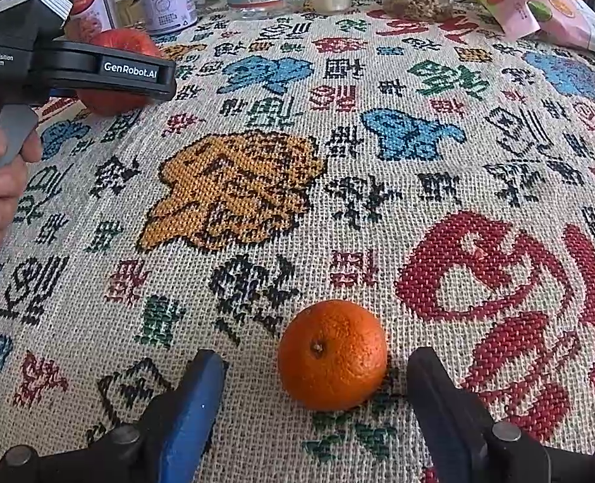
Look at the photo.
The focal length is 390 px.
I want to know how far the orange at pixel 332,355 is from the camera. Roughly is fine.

4 inches

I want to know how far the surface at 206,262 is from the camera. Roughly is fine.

6 inches

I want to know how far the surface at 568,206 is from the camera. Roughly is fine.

6 inches

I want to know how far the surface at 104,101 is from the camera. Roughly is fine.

10 inches

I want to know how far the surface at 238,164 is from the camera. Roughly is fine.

8 inches

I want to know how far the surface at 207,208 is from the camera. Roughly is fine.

7 inches

